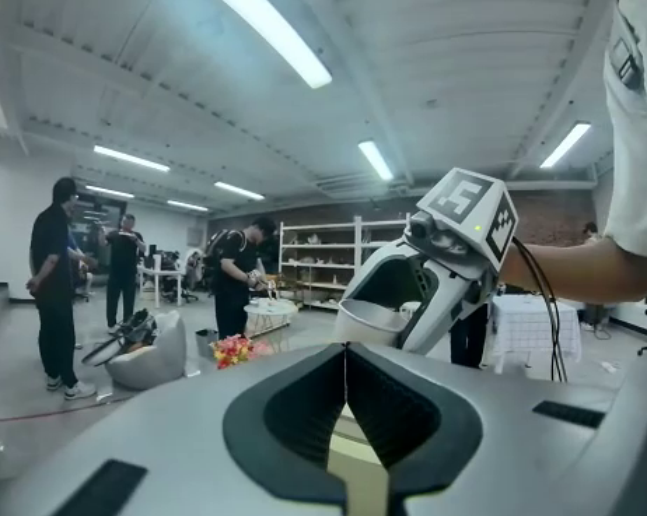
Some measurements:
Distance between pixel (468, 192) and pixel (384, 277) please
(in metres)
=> 0.131 metres or so.
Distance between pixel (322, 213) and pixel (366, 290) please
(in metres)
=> 5.086 metres or so.
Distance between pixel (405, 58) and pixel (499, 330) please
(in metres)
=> 2.427 metres or so.
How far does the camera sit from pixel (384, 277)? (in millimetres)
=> Looks like 242 millimetres.
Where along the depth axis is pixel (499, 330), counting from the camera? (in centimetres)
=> Roughly 121.4 centimetres from the viewpoint.
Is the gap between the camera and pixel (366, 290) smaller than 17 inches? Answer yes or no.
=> yes
